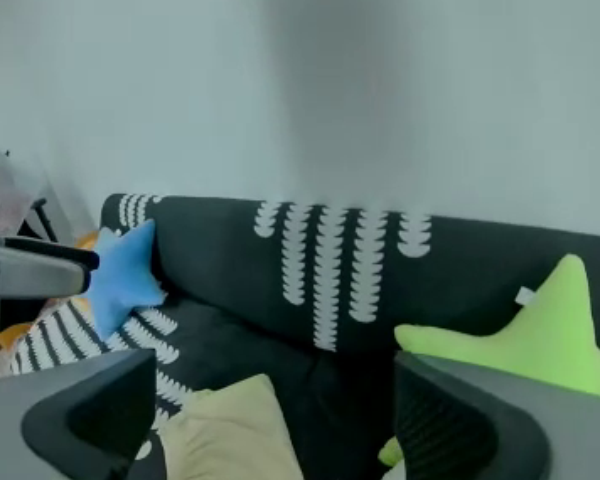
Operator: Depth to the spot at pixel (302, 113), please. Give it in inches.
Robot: Approximately 15.2 in
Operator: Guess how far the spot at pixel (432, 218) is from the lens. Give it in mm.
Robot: Approximately 370 mm
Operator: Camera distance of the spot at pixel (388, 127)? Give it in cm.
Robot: Approximately 34.6 cm
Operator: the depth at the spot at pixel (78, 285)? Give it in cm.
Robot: Approximately 14.0 cm
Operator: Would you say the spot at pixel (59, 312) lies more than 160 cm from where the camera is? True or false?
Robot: False
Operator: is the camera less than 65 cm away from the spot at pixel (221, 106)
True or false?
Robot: True
